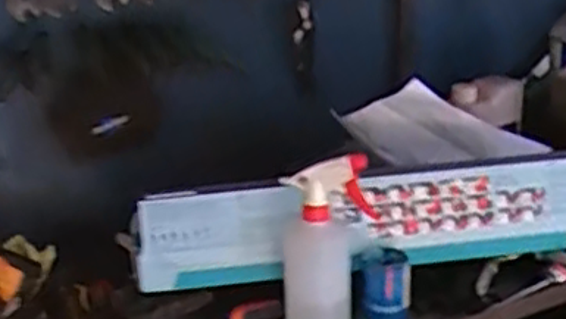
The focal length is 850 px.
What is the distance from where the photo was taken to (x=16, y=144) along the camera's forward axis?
1043 millimetres

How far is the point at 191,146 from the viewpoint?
1172mm

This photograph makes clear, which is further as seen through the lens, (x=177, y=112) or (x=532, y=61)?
(x=532, y=61)

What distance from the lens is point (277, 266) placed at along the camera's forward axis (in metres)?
0.983

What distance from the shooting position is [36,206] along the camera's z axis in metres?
1.134

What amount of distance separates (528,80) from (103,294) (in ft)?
2.422

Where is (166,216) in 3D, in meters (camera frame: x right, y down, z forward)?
(-0.132, 0.065, 0.968)

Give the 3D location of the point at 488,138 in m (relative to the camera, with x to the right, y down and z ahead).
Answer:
(0.275, -0.027, 1.138)

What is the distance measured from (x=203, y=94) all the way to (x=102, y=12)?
0.538ft

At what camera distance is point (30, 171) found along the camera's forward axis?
42.77 inches

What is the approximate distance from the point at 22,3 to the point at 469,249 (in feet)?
1.989

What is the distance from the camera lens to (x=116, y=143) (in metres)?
1.110

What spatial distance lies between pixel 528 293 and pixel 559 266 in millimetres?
54

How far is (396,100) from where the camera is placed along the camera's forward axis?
1.058 m

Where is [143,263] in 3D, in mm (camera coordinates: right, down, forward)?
(-159, 119, 965)

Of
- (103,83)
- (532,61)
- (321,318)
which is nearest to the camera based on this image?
(321,318)

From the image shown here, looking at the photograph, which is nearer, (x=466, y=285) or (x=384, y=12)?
(x=466, y=285)

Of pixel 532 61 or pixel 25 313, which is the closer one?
pixel 25 313

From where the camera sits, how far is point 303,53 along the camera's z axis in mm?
1188

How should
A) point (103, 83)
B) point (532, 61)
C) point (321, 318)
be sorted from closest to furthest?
point (321, 318), point (103, 83), point (532, 61)

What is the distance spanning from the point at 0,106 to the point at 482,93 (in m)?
0.668

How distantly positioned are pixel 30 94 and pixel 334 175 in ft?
1.240

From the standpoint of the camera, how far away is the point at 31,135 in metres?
1.044
